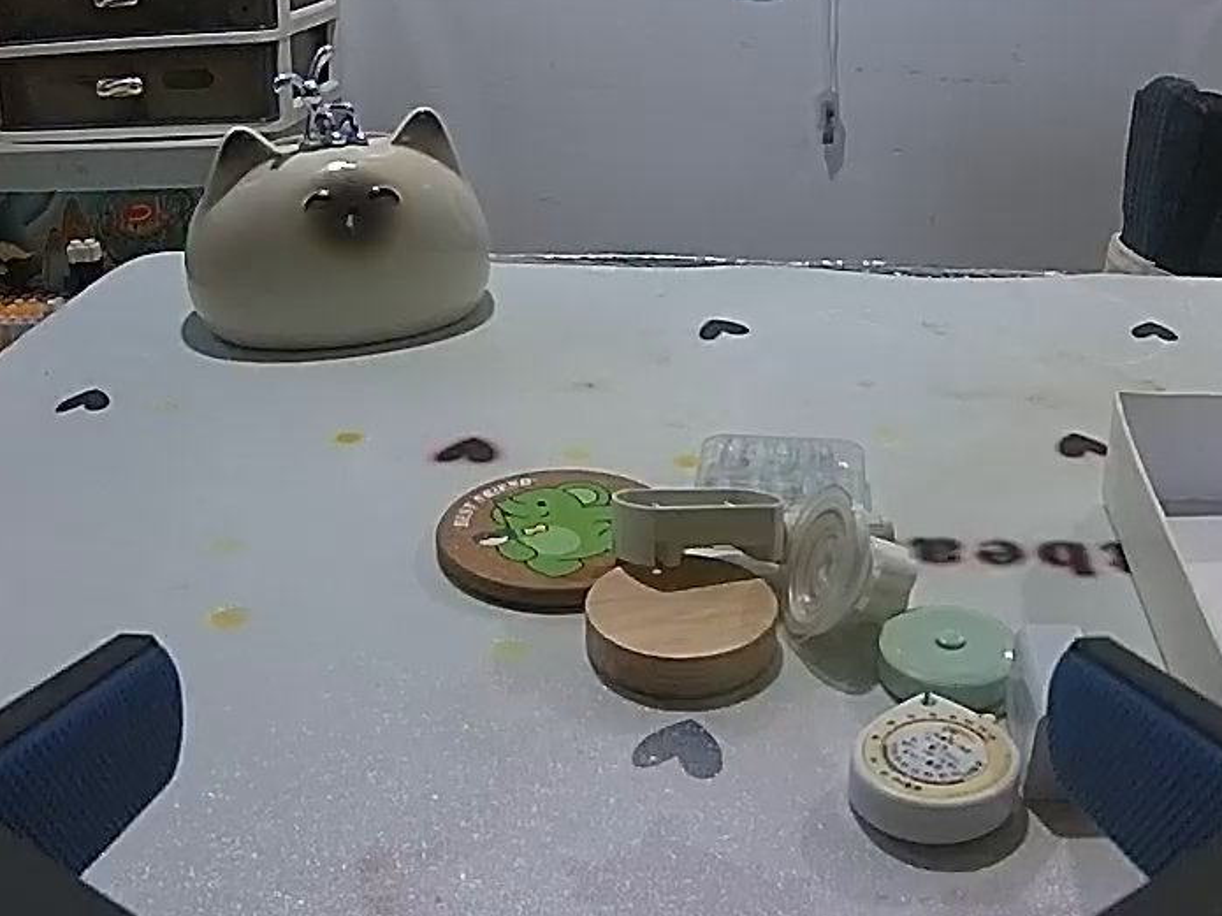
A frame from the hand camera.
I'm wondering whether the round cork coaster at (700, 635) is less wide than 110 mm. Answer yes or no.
yes
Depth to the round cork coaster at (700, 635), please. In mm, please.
429
